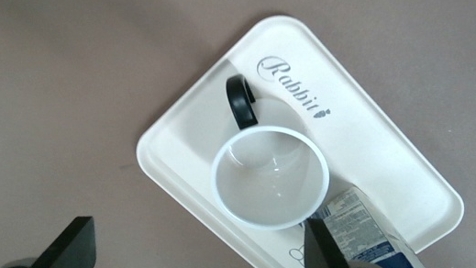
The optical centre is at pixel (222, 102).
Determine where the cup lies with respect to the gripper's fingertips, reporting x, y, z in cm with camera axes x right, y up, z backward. [6.0, -1.1, -21.2]
